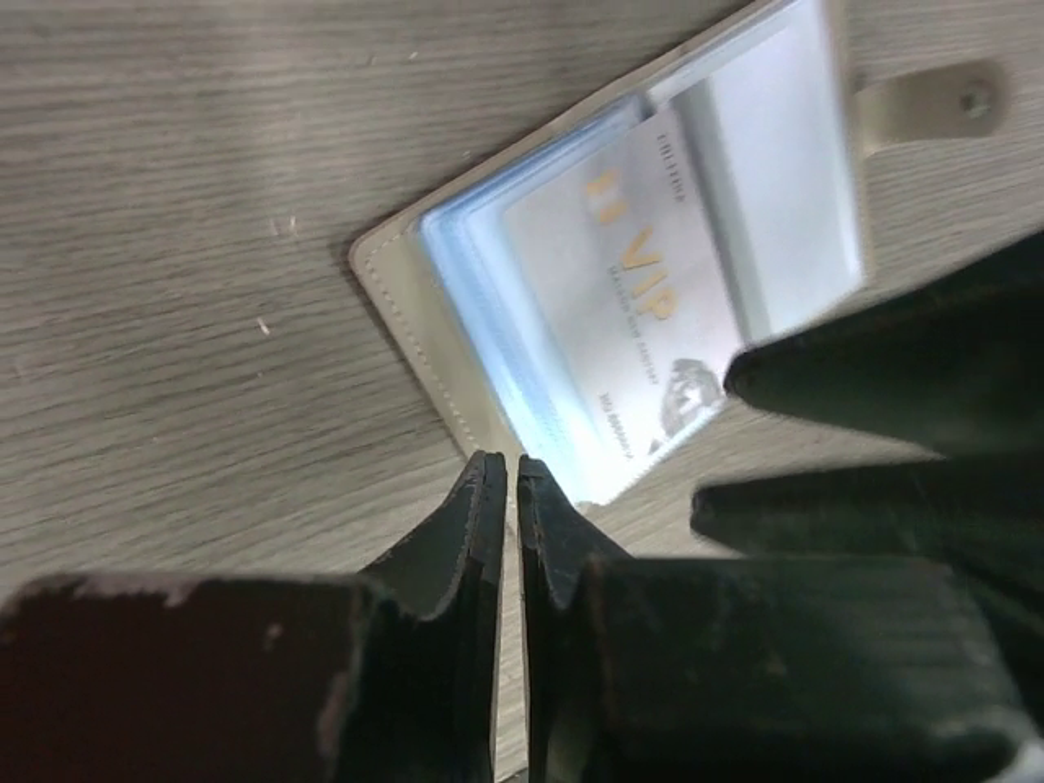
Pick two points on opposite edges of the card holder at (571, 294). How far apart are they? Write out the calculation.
Real span ~ 17.6 cm
Edges: (432, 401), (984, 62)
Span in the image = sqrt((984 - 432)**2 + (401 - 62)**2) = 648 px
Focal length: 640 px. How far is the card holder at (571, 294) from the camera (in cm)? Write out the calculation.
Depth = focal length * real span / span in the image = 640 * 17.6 / 648 = 17.4 cm
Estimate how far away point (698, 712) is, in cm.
3.0
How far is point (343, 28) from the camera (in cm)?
12.9
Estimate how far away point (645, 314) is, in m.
0.177
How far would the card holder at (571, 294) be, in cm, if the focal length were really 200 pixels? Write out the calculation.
Depth = focal length * real span / span in the image = 200 * 17.6 / 648 = 5.4 cm
